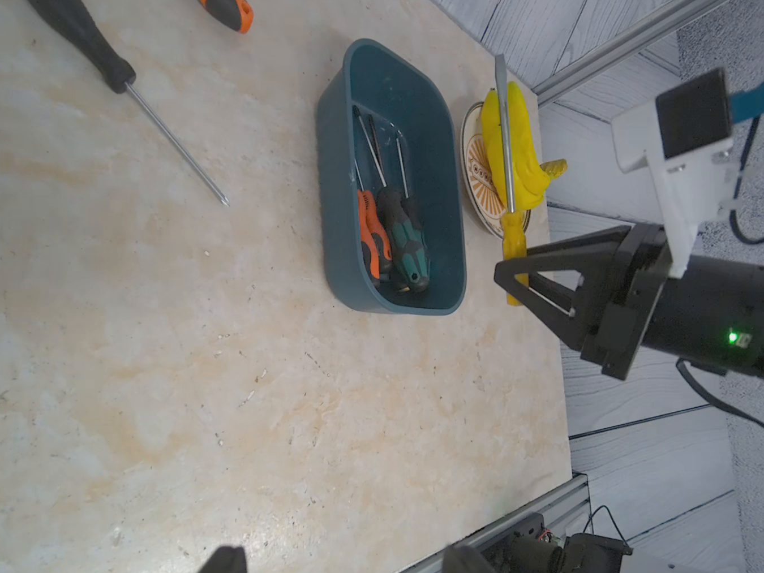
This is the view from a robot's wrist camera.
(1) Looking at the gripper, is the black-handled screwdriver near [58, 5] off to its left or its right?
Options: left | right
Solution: left
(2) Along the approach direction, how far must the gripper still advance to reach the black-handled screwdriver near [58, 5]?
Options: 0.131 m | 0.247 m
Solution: 0.247 m
